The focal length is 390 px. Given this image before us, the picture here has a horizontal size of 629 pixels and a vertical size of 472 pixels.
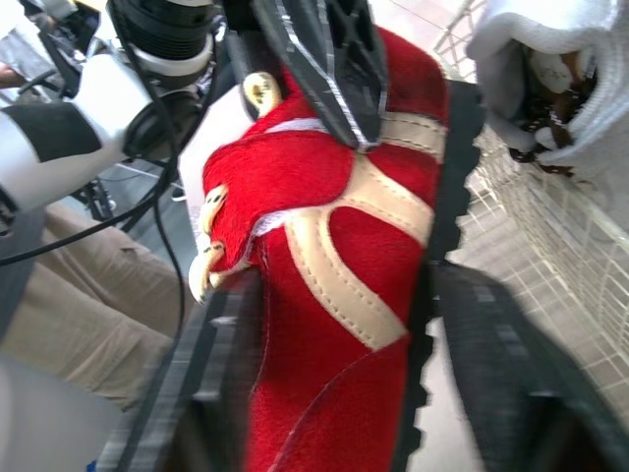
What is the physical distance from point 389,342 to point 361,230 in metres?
0.03

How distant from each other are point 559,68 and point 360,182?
2.95 inches

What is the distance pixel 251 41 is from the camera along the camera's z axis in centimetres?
12.6

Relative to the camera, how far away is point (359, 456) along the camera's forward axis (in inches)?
3.64

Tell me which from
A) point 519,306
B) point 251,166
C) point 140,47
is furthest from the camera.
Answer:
point 140,47

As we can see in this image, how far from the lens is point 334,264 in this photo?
0.10 meters

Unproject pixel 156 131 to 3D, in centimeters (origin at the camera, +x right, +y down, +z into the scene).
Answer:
(-11.9, -8.1, 28.9)

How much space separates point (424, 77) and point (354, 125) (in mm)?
38

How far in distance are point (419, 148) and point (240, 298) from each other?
0.217 ft

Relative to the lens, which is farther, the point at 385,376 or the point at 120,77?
the point at 120,77

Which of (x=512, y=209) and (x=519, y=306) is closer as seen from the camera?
(x=519, y=306)

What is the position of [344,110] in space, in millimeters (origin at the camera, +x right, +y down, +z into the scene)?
(7, -33, 98)

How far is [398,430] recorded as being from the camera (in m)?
0.10

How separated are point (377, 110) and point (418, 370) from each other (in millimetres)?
72

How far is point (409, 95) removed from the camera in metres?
0.12

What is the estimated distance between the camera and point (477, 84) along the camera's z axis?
13.3 centimetres

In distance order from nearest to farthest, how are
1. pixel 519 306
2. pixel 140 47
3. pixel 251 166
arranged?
pixel 519 306 < pixel 251 166 < pixel 140 47

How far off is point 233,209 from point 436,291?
5.8cm

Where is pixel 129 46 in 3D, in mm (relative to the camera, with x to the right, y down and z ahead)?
(-118, -123, 243)

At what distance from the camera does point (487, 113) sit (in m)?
0.13

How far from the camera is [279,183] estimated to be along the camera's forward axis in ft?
0.33

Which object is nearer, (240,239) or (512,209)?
(240,239)

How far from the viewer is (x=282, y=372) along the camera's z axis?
9.4 centimetres
